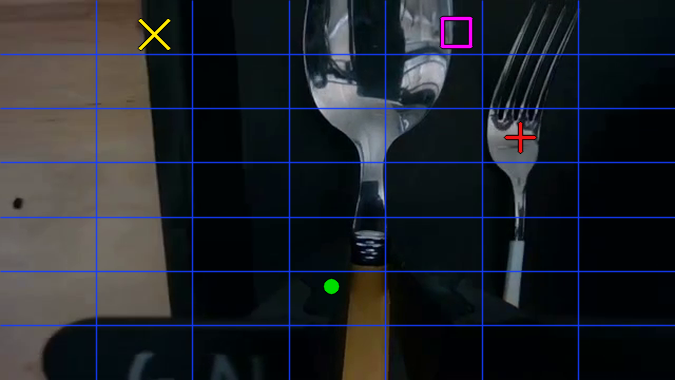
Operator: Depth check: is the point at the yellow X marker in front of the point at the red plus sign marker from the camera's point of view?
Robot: yes
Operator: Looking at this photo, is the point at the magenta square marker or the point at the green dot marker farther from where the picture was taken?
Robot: That's the point at the magenta square marker.
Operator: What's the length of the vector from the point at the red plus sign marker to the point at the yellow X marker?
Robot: Around 11.6 centimeters.
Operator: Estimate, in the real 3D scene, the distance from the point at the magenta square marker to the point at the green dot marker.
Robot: Estimated: 9.0 centimeters.
